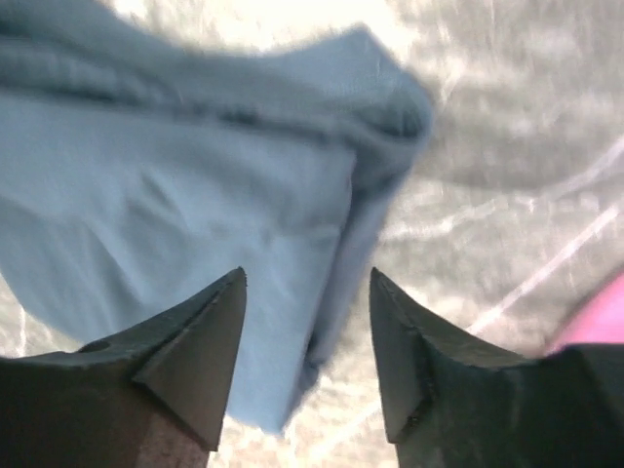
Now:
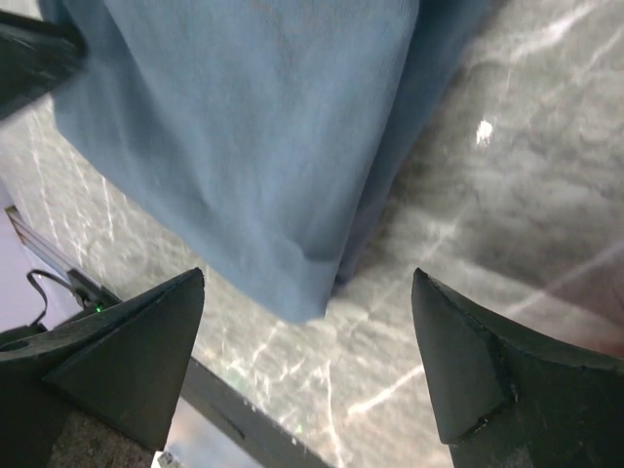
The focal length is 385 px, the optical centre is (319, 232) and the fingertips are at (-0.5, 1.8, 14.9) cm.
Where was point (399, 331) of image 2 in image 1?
[355, 387]
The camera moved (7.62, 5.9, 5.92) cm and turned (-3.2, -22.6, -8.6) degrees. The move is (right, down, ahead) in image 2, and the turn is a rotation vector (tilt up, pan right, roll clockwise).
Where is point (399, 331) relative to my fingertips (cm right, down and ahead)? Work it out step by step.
Match in image 1: (355, 387)
Lens distortion: small
Corrected for the turn = (355, 387) rotated by (3.2, 22.6, 8.6) degrees = (494, 394)
Shift in x = 494 - 399 = 95 px
Pixels from centre = 494 - 319 = 175 px
Depth = (focal length · move right - pixels from centre · move ahead) / shift = (385 · 7.62 - 175 · 5.92) / 95 = (2933.7 - 1036) / 95 = 1897.7 / 95 = 20.0 cm
Right of the camera = (x - centre x) · depth / focal length = (399 - 319) · 20.0 / 385 = 4.2 cm
Down from the camera = (y - centre y) · depth / focal length = (331 - 232) · 20.0 / 385 = 5.1 cm
From the fingertips = (right, down, depth) - fingertips = (4.2, 5.1, 20.0) - (-0.5, 1.8, 14.9) = (4.7, 3.3, 5.1) cm
Between the fingers? no
